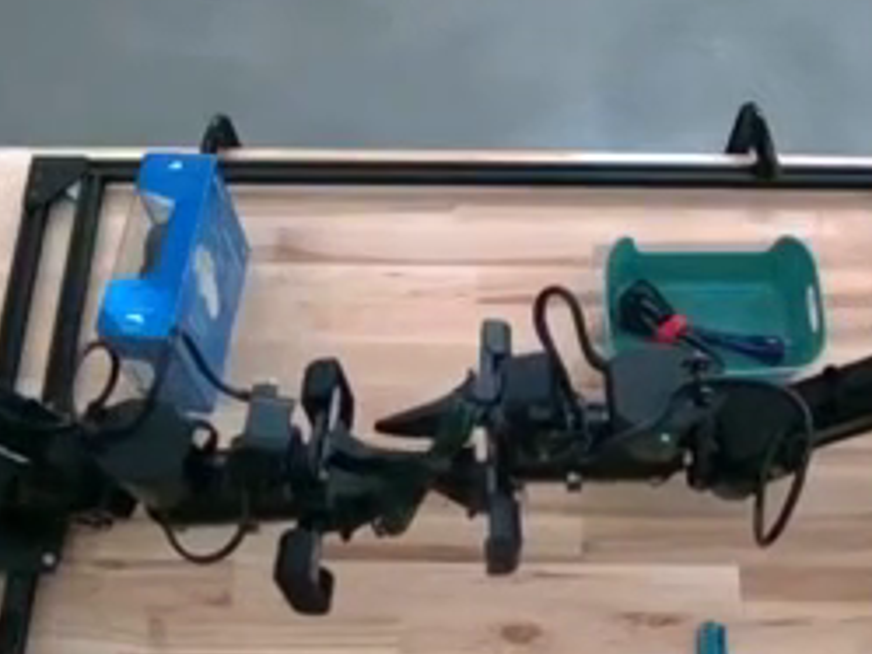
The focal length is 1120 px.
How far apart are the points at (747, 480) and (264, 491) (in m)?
0.33
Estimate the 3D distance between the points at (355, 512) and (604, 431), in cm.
18.9
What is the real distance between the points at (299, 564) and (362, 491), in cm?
7.4
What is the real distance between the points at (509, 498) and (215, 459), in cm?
22.4
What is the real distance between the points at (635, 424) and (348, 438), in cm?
21.5
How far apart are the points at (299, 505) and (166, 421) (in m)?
0.11
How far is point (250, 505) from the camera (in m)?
0.79
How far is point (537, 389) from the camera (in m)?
0.71
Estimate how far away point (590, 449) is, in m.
0.75
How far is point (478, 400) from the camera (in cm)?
78.2
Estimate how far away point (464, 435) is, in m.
0.81
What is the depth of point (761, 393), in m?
0.77
